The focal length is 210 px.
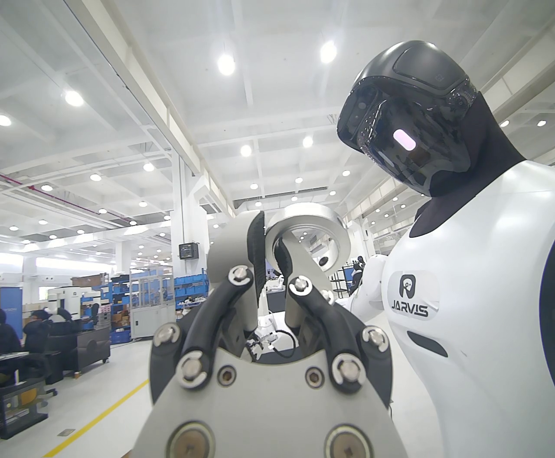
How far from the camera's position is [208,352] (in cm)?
6.5

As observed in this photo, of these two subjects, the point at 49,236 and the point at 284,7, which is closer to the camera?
the point at 284,7

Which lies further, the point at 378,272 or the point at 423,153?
the point at 378,272

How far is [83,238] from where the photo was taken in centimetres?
752.6

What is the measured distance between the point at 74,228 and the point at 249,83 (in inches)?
326.30

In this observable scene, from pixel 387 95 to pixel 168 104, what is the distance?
20.181ft

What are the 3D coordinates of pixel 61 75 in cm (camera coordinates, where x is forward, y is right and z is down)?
(378.0, -428.1, -320.3)

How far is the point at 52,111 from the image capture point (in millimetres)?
4400

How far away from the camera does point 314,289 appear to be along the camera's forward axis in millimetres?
84

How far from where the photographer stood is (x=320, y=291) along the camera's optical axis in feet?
0.290

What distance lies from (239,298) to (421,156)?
13.84 inches

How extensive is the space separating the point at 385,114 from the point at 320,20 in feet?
17.665

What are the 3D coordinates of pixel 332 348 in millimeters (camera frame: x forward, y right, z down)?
(66, 20, 37)

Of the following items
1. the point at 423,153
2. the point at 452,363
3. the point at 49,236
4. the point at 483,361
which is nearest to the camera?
the point at 483,361

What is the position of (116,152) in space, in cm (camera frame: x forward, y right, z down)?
(567.2, -436.3, -225.2)

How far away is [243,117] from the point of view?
18.027 feet

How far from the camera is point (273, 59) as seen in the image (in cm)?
441.9

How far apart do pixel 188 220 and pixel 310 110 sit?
15.539ft

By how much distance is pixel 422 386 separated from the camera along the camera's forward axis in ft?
5.974

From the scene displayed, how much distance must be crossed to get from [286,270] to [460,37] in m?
7.359

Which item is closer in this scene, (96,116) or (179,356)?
(179,356)

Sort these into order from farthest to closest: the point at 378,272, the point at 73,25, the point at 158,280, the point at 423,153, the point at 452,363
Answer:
the point at 158,280 → the point at 73,25 → the point at 378,272 → the point at 423,153 → the point at 452,363

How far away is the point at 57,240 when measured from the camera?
23.987 feet
